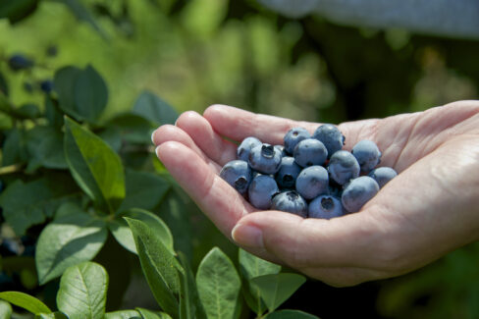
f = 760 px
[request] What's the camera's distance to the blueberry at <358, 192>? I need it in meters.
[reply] Maybe 0.317m.
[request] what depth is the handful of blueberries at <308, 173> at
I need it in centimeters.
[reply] 33.9cm from the camera.
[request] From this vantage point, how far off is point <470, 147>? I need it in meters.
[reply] 0.304m, roughly.
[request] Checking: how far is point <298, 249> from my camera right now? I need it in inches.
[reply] It's about 10.7in away.
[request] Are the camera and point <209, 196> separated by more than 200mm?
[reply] yep
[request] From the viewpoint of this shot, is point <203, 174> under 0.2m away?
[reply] nope
